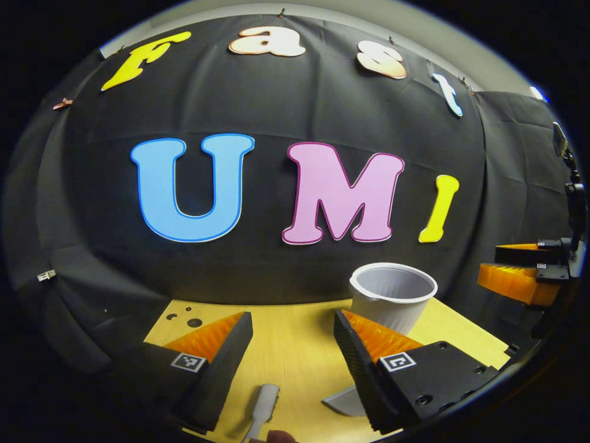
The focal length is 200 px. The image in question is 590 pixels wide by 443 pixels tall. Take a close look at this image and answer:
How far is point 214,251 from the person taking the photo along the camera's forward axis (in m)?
0.513

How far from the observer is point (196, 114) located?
1.231 feet

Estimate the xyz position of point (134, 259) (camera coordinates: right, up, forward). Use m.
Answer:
(-0.507, -0.133, 0.461)

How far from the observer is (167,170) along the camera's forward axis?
1.301 feet

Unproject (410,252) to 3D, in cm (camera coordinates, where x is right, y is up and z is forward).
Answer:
(43.7, -13.0, 64.1)

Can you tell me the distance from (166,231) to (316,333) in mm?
554

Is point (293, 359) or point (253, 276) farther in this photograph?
point (253, 276)

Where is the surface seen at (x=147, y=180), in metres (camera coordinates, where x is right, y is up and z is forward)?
(-0.374, 0.121, 0.390)

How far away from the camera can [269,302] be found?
0.623 meters

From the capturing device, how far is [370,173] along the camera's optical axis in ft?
1.659

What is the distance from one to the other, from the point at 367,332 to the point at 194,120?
544 mm

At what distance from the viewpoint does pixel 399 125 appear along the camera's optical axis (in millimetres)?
479

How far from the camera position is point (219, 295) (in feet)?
1.915

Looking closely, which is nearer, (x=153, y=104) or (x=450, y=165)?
(x=153, y=104)

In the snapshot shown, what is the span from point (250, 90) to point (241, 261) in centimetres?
53.3

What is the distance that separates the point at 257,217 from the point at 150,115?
0.449m

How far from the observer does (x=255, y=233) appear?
0.517 meters

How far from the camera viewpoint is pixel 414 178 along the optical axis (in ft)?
1.777

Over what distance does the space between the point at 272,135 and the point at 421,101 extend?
0.560m

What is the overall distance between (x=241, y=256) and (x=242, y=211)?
0.491 feet

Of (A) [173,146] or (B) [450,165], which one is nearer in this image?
(A) [173,146]
